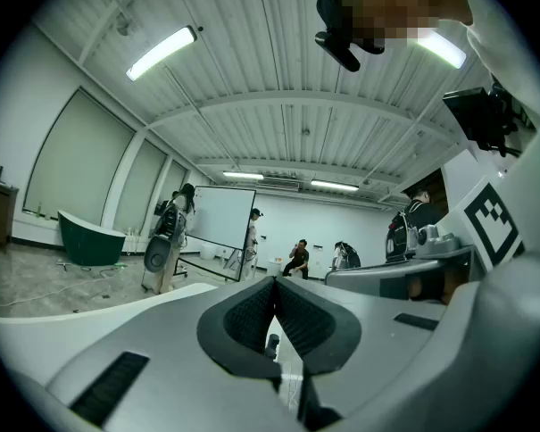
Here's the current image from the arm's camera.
- So how far is pixel [303, 294] from pixel [283, 313] (mm)? Answer in a sentence.
- Going straight from pixel [303, 294] to pixel [283, 313] covers 35 mm.
- So how far is pixel [303, 313] from pixel [307, 295] (mm)? Answer in a sentence.
- Going straight from pixel [303, 313] to pixel [307, 295] covers 13 mm.
- So how far is pixel [346, 300] from pixel [251, 312] (mm)? Answer in a sentence.
- Going straight from pixel [346, 300] to pixel [251, 312] covers 58 mm.
- Estimate the camera's range to pixel [227, 300]. Give it in mm. Answer in a sentence.
- The depth of pixel [227, 300] is 69 mm.
- How far does pixel [303, 294] lie from the point of view of this shot (mm)? Answer in a sentence.
- In camera coordinates, pixel [303, 294] has a depth of 75 mm.
- Let me know the depth of pixel [283, 313]. Give it in mm. Answer in a sentence.
- The camera's distance to pixel [283, 313] comes out to 92 mm.
